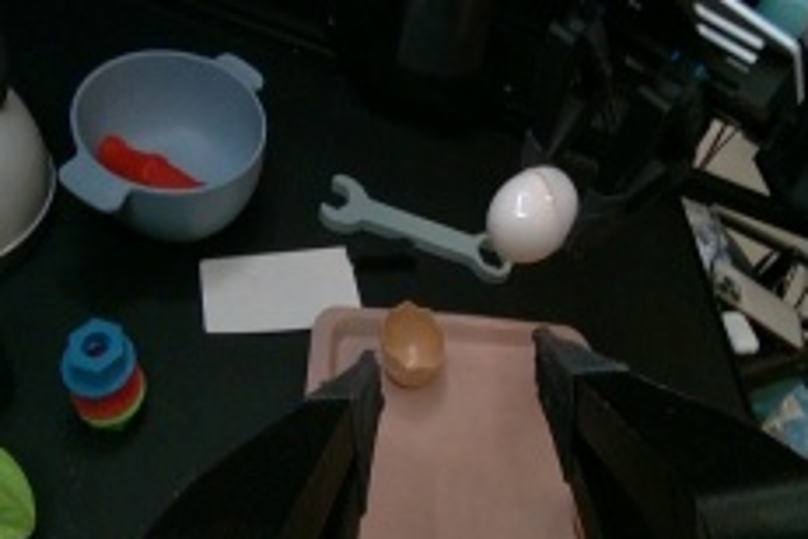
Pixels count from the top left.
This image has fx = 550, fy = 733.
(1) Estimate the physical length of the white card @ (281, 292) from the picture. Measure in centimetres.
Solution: 10.0cm.
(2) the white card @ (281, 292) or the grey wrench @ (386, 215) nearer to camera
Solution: The white card.
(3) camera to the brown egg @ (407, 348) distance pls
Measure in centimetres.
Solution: 35.3cm.
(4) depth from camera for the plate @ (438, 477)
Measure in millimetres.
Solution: 339mm.
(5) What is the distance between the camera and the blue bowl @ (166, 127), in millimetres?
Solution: 398mm.
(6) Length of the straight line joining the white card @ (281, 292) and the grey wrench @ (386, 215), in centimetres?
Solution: 10.3cm.
